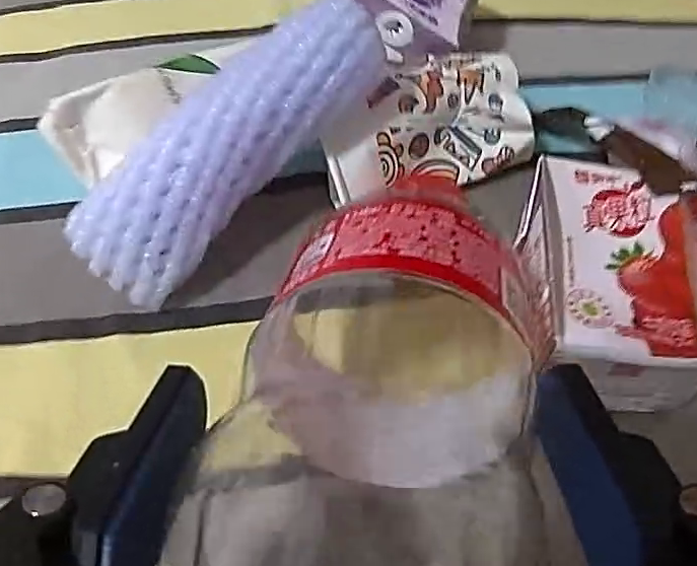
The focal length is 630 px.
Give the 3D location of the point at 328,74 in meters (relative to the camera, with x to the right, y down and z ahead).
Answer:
(-0.006, -0.059, 0.170)

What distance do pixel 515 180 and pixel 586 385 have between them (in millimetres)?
133

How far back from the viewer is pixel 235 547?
0.087m

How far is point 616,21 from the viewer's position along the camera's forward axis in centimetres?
30.0

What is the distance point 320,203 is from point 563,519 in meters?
0.129

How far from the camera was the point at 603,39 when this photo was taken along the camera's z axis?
28.8cm

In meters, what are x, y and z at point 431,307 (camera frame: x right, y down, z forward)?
(0.015, 0.005, 0.113)

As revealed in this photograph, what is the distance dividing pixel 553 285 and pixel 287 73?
93 mm

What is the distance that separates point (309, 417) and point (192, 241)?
0.091 metres

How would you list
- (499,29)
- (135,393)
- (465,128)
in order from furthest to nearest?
(499,29)
(465,128)
(135,393)

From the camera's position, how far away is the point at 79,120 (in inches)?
7.29

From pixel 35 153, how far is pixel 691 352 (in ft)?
0.774

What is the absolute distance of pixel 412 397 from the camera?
0.101m

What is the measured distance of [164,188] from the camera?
0.167 m

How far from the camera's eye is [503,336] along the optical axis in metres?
0.113

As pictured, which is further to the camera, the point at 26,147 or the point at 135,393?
the point at 26,147

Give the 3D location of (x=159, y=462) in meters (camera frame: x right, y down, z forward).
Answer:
(-0.028, 0.028, 0.089)

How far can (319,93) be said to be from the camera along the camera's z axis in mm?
171

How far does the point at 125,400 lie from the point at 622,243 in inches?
5.81

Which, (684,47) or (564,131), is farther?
(684,47)

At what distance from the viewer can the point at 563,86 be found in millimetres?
261

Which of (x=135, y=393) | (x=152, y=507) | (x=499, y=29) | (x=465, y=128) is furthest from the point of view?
(x=499, y=29)
